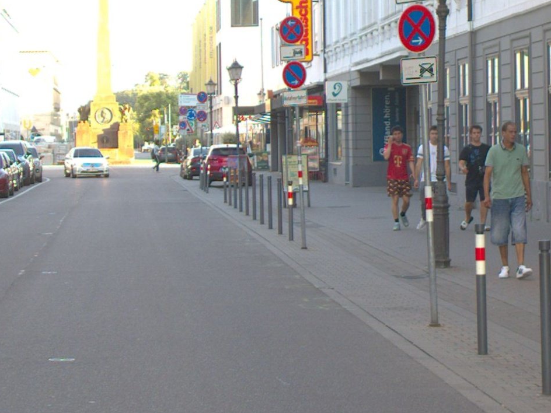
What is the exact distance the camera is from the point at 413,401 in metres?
12.1

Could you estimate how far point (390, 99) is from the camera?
66006mm

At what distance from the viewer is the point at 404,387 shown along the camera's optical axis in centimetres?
1279

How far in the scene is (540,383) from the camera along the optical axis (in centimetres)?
1302

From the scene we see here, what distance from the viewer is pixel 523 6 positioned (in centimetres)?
3906

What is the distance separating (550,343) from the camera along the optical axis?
610 inches

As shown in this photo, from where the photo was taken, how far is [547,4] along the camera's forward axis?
120 ft

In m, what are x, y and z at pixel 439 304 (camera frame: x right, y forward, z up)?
(1.60, 19.55, -0.94)

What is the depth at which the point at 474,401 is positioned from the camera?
12.2 metres

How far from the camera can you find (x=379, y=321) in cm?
1758
